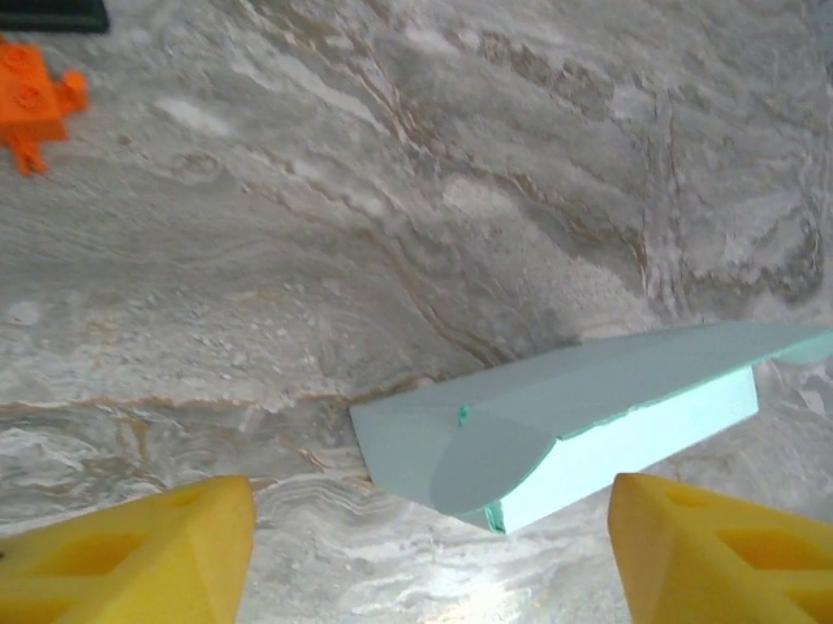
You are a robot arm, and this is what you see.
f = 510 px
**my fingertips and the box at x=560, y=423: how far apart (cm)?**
6.3 cm

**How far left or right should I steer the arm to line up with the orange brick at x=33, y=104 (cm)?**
left 15.5 cm

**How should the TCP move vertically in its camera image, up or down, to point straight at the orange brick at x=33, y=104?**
up

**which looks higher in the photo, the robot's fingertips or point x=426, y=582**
the robot's fingertips

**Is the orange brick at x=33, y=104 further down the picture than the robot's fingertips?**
no

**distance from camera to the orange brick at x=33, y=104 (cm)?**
19.7 cm

